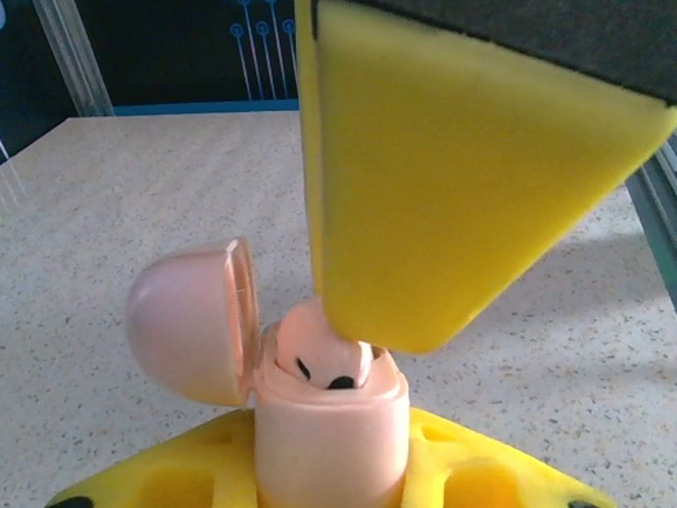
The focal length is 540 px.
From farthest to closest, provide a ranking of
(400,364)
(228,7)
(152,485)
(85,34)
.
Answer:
1. (85,34)
2. (228,7)
3. (400,364)
4. (152,485)

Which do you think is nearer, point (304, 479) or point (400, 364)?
point (304, 479)

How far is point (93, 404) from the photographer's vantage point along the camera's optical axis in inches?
12.93

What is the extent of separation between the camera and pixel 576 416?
28.7 cm

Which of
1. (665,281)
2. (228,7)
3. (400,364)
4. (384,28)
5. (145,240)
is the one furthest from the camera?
(228,7)

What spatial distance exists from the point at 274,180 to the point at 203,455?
48.2 centimetres

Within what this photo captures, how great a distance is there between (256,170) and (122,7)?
0.360m

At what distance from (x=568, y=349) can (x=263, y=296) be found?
20.7cm

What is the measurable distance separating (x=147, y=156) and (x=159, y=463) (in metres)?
0.607

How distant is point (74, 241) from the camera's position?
19.19 inches

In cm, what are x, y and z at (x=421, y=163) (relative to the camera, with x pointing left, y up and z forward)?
(-0.8, 0.9, 5.1)

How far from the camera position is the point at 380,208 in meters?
0.055

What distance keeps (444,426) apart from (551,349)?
0.893 feet

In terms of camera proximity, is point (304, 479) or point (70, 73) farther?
point (70, 73)

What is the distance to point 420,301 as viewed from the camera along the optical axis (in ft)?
0.203

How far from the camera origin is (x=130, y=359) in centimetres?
35.7

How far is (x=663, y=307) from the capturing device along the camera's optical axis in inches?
13.44

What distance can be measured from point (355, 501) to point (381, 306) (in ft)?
0.076

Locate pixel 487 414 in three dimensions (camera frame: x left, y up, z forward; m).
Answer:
(-0.081, -0.087, 0.294)

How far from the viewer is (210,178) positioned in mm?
558

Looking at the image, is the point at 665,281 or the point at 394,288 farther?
the point at 665,281

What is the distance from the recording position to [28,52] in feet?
2.280

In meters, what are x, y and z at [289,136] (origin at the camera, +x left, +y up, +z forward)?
(0.057, 0.137, 0.618)
